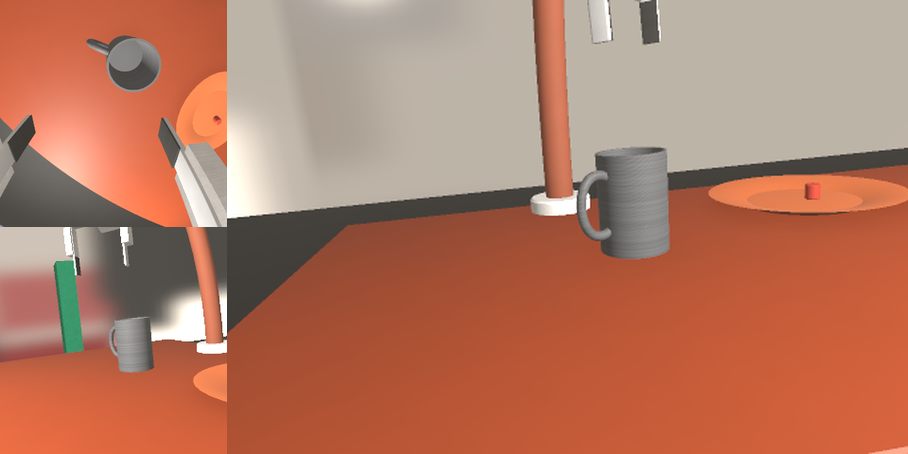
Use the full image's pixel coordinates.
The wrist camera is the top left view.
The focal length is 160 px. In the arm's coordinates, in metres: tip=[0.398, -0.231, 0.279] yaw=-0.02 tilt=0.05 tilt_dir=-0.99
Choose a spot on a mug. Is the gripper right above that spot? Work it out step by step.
Mug: at (130, 62)
Going straight down, the gripper lands at: (100, 66)
Gap right in the picture ≈ 0.058 m
Gap up in the picture ≈ 0.010 m
Picture right, in the arm's axes = (cos(yaw), sin(yaw)) = (cos(-0.02), sin(-0.02)) = (1.000, -0.020)
Picture up, in the arm's axes = (-sin(yaw), cos(yaw)) = (0.020, 1.000)
Move = gap right × picture right + gap up × picture up = 0.058 × (1.000, -0.020) + 0.010 × (0.020, 1.000) = (0.058, 0.009) m
Goal = tip + move = (0.398, -0.231) + (0.058, 0.009) = (0.456, -0.222) m
Length of the move = √(0.058² + 0.009²) = 0.059 m
Lined up (within 0.02 m)? 0.059 ≥ 0.02, so no
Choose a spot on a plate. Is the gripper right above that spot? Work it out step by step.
Plate: at (210, 103)
Going straight down, the gripper lands at: (100, 66)
Gap right in the picture ≈ 0.275 m
Gap up in the picture ≈ -0.081 m
Picture right, in the arm's axes = (cos(yaw), sin(yaw)) = (cos(-0.02), sin(-0.02)) = (1.000, -0.020)
Picture up, in the arm's axes = (-sin(yaw), cos(yaw)) = (0.020, 1.000)
Move = gap right × picture right + gap up × picture up = 0.275 × (1.000, -0.020) + (-0.081) × (0.020, 1.000) = (0.273, -0.087) m
Goal = tip + move = (0.398, -0.231) + (0.273, -0.087) = (0.671, -0.318) m
Length of the move = √(0.273² + (-0.087)²) = 0.287 m
Lined up (within 0.02 m)? 0.287 ≥ 0.02, so no
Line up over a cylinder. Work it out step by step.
Cylinder: at (217, 120)
Going straight down, the gripper lands at: (100, 66)
Gap right in the picture ≈ 0.299 m
Gap up in the picture ≈ -0.120 m
Picture right, in the arm's axes = (cos(yaw), sin(yaw)) = (cos(-0.02), sin(-0.02)) = (1.000, -0.020)
Picture up, in the arm's axes = (-sin(yaw), cos(yaw)) = (0.020, 1.000)
Move = gap right × picture right + gap up × picture up = 0.299 × (1.000, -0.020) + (-0.120) × (0.020, 1.000) = (0.297, -0.126) m
Goal = tip + move = (0.398, -0.231) + (0.297, -0.126) = (0.695, -0.357) m
Length of the move = √(0.297² + (-0.126)²) = 0.323 m
Lined up before moving (within 0.02 m)? 0.323 ≥ 0.02, so no
